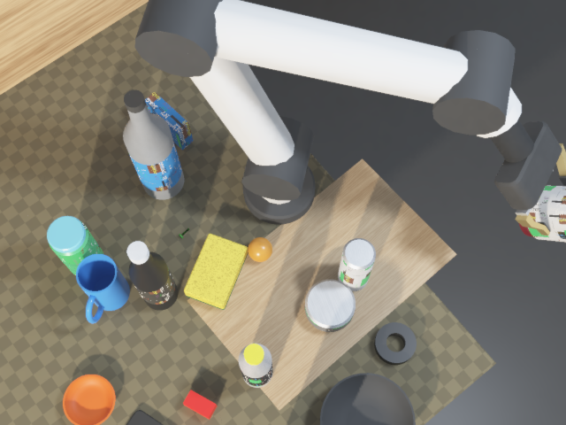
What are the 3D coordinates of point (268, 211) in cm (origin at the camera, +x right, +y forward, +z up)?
(-2.6, 139.6, 0.2)

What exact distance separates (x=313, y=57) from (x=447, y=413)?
57.50 inches

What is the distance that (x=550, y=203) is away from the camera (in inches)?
48.35

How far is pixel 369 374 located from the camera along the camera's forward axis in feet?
4.206

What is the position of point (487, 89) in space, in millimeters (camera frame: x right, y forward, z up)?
(267, 1040, 160)

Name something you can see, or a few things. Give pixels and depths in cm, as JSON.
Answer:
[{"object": "can", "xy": [356, 263], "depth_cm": 125.7}, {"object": "jar", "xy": [550, 214], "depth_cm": 122.4}]

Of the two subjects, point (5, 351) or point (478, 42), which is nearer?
point (478, 42)

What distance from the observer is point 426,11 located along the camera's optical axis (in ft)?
8.757

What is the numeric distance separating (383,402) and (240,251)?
0.346 meters

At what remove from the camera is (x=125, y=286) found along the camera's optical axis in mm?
1340

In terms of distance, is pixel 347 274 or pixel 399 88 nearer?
pixel 399 88

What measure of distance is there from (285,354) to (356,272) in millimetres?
196

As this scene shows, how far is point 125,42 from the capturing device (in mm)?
1565

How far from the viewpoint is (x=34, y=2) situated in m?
1.391

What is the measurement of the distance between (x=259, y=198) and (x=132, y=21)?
0.472 m

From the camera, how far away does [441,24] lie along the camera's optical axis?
2.650 meters

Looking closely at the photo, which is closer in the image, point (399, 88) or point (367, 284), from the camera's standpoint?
point (399, 88)

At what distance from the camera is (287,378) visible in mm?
1325
